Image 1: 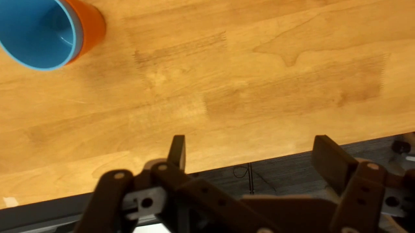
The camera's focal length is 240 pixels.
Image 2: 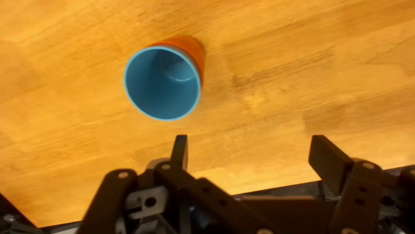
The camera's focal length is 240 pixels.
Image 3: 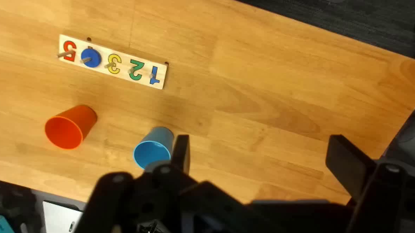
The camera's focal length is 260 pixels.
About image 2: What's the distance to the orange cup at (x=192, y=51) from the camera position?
It's 25.7 cm away.
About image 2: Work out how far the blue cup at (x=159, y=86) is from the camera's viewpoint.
29.5 cm or so.
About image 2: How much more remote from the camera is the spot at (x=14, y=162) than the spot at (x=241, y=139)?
by 9.8 cm
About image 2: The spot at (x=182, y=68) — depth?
I'd estimate 31.7 cm.
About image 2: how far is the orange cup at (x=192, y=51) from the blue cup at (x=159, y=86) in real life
Around 6.7 cm.
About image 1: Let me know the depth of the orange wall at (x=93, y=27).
The depth is 27.2 cm.
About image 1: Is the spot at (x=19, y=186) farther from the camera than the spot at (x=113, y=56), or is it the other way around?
It's the spot at (x=19, y=186).
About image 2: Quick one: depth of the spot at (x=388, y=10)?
Looks like 26.3 cm.
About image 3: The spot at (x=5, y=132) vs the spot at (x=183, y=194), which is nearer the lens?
The spot at (x=183, y=194) is the nearer one.
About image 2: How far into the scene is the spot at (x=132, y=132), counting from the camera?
Roughly 39.8 cm.
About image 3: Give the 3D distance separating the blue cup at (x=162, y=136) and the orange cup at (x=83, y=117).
16.4 cm or so.
